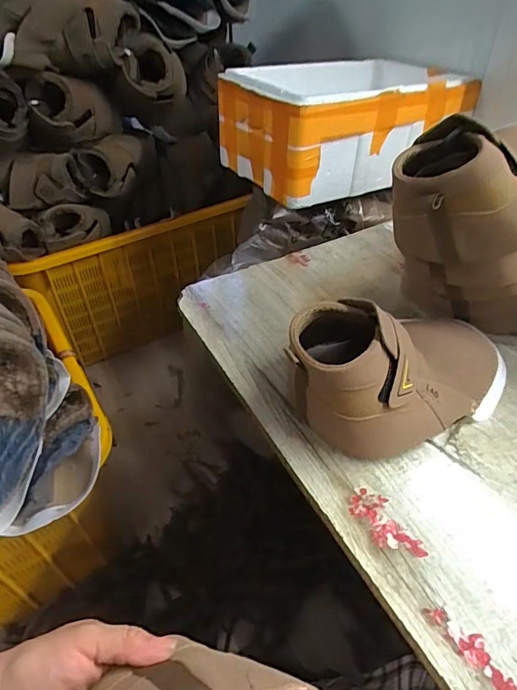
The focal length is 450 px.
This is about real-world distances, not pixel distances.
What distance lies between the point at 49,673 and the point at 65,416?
1.371 feet

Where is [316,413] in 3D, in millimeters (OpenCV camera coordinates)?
(54, 64, 415)

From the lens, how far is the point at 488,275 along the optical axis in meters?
0.469

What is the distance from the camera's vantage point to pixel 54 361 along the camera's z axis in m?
0.629

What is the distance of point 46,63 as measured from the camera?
2.855 ft

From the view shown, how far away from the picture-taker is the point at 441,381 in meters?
0.470

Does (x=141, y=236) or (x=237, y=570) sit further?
(x=141, y=236)

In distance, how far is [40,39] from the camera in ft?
2.677

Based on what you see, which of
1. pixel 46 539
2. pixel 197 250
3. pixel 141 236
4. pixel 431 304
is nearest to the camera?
pixel 431 304

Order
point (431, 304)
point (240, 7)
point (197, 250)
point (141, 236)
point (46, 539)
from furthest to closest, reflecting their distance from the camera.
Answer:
point (197, 250) → point (141, 236) → point (240, 7) → point (46, 539) → point (431, 304)

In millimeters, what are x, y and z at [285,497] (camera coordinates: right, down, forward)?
(55, 317, 927)

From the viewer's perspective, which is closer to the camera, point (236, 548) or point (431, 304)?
point (431, 304)

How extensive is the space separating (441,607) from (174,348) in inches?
43.61

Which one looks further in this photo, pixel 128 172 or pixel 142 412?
pixel 142 412

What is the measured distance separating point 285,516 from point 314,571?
115 millimetres

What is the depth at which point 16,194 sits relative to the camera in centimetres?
102.5

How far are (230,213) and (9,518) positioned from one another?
38.49 inches

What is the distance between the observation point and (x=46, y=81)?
34.85 inches

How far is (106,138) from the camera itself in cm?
103.8

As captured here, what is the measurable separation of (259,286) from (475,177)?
1.057 ft

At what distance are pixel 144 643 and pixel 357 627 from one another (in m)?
0.654

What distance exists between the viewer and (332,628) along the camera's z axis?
81.2cm

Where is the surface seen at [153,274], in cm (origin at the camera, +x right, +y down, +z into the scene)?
(-30.0, -20.0, 127.1)
